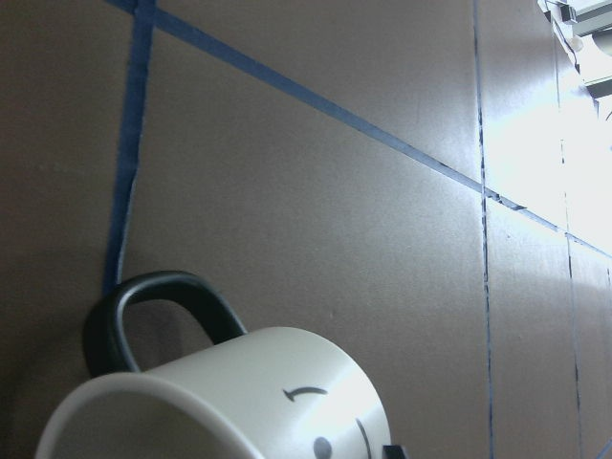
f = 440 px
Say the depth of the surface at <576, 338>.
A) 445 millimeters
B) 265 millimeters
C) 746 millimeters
C
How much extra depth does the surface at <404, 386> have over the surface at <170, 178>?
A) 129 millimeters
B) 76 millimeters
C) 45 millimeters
A
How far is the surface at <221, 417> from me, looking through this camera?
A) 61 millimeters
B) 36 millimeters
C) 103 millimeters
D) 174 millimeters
C
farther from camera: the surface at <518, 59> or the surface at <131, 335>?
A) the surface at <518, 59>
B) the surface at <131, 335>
A
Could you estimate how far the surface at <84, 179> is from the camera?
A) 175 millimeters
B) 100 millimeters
A
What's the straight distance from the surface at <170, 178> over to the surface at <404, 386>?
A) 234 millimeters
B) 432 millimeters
A
